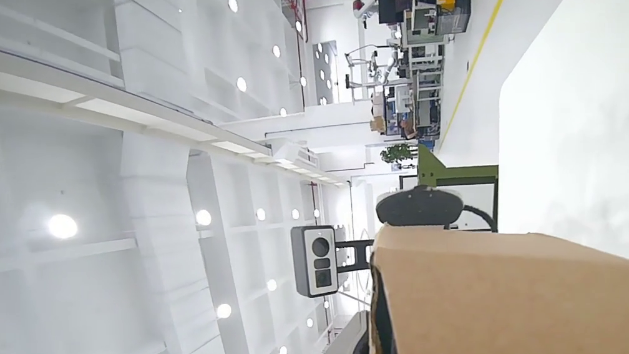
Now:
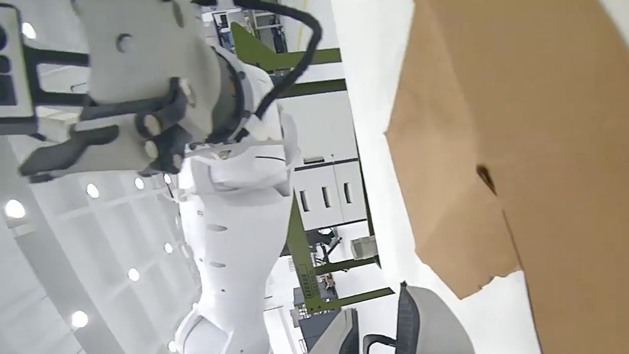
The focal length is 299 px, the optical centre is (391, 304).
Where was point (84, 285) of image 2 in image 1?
[236, 286]
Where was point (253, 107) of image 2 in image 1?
hidden
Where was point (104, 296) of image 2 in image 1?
[246, 297]
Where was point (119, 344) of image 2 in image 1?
[246, 338]
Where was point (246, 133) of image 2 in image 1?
hidden
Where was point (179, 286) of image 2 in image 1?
[301, 302]
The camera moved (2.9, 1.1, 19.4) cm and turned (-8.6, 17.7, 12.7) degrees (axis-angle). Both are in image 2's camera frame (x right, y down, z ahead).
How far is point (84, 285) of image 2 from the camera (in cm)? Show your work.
Match in image 1: (236, 286)
Lens distortion: too large to triangulate
Depth ≈ 349.1 cm
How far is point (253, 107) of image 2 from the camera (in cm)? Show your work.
Match in image 1: hidden, so can't triangulate
Depth ≈ 19.5 cm
